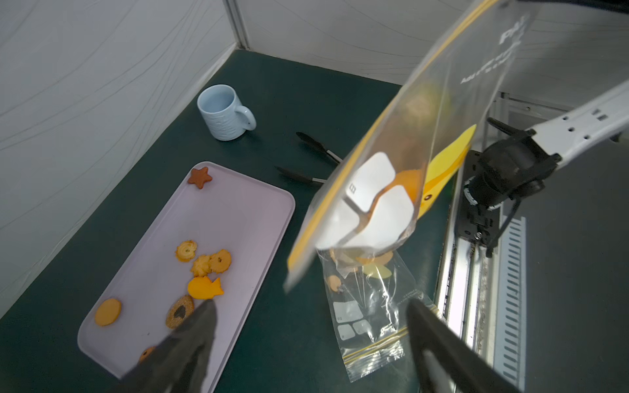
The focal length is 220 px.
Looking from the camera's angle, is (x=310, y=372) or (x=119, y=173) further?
(x=119, y=173)

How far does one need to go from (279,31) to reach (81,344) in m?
0.830

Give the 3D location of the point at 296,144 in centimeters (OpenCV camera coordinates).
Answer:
(-3.6, -10.2, 53.6)

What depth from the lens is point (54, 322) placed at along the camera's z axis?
0.399 m

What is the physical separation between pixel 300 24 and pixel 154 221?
0.619 m

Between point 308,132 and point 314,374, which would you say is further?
point 308,132

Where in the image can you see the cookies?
(205,287)

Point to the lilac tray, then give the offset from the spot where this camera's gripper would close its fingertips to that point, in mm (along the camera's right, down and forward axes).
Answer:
[238,210], offset (-154, -8, 374)

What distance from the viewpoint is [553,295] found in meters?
0.366

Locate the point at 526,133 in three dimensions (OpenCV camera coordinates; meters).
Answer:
(0.328, -0.079, 0.335)

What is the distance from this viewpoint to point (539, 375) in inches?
12.75

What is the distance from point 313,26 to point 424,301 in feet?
2.268

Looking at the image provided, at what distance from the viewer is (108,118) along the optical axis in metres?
0.478

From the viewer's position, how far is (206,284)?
1.303 ft

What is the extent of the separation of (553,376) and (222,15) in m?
1.044

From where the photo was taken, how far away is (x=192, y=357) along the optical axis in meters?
0.079

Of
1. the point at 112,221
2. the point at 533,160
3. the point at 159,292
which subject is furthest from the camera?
the point at 112,221

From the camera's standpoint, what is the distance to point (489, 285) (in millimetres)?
379

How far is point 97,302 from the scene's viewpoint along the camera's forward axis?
1.325 feet
